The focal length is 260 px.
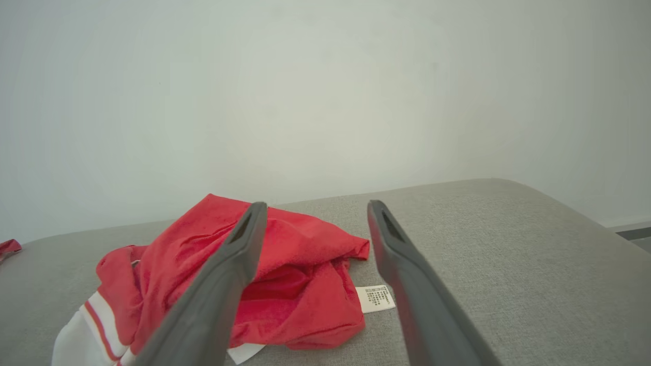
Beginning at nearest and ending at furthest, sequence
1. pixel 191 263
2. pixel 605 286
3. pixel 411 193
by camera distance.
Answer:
pixel 191 263 → pixel 605 286 → pixel 411 193

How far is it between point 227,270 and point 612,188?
910 mm

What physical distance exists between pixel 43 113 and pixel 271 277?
74.6 cm

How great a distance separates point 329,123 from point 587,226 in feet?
1.488

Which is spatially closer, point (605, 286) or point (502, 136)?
point (605, 286)

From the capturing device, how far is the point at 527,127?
558 millimetres

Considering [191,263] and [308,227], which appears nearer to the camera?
[191,263]

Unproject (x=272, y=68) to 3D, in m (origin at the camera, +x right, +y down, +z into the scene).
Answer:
(-0.109, -0.234, 0.536)

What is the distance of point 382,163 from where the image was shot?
598mm

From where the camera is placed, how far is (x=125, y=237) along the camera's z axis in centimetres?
42.7

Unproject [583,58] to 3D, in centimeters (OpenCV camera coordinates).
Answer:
(52.5, -25.5, 50.7)

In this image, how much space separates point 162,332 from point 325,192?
56.9 centimetres

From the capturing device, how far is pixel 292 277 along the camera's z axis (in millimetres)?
216

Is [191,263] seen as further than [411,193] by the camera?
No

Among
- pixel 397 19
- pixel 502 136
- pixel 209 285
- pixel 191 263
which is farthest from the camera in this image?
pixel 502 136

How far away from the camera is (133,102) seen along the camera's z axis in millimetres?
560

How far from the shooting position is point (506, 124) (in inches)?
21.96

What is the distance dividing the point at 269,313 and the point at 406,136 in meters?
0.491

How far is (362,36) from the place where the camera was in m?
0.513

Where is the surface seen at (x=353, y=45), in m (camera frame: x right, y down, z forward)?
(0.055, -0.270, 0.519)

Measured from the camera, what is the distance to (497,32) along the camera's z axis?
502 mm

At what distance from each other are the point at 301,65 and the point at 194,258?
1.501 ft

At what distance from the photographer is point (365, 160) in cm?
59.6
